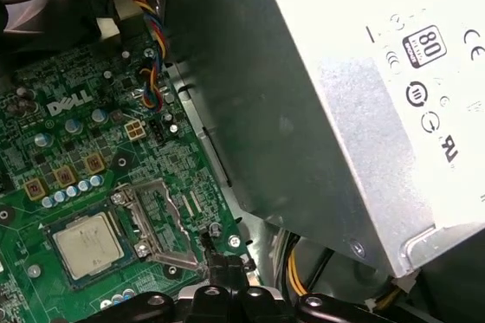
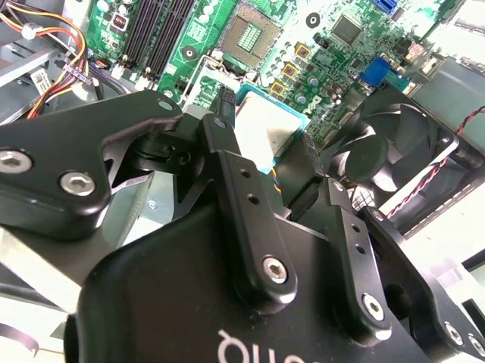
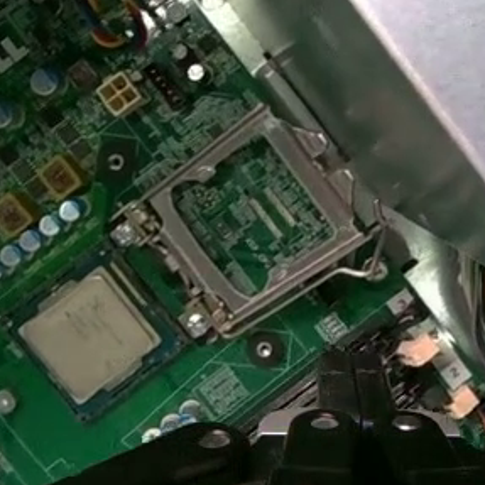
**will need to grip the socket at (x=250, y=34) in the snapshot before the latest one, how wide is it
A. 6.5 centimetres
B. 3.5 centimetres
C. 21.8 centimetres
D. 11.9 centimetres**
B.

